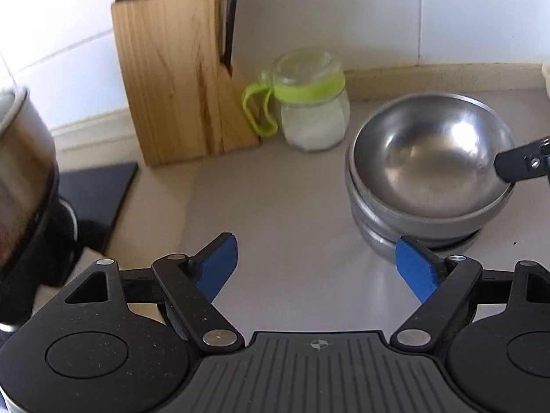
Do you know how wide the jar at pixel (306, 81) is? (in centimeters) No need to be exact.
12
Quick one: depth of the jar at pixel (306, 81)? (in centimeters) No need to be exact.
33
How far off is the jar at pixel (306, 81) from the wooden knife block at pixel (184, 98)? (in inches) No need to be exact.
6
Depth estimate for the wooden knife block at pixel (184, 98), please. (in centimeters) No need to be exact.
35
